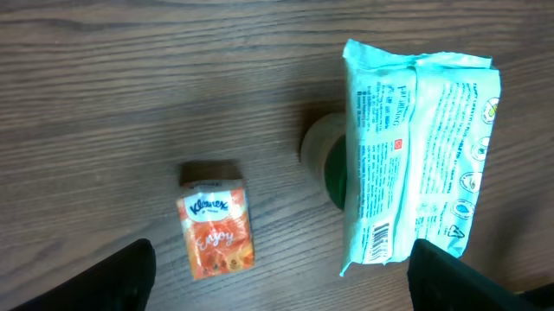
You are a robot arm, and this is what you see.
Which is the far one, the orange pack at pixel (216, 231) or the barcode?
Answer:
The orange pack.
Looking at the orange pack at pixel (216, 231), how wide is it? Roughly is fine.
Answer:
2 inches.
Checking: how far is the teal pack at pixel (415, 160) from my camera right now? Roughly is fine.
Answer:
5 inches.
